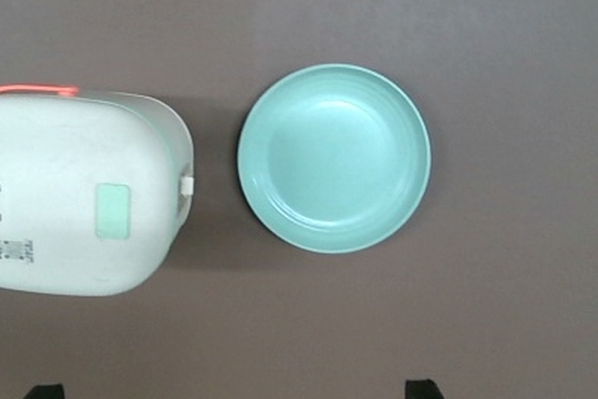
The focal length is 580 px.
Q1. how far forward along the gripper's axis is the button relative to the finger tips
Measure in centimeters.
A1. Roughly 29.5 cm.

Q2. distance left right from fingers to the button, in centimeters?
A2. 11.9 cm to the left.

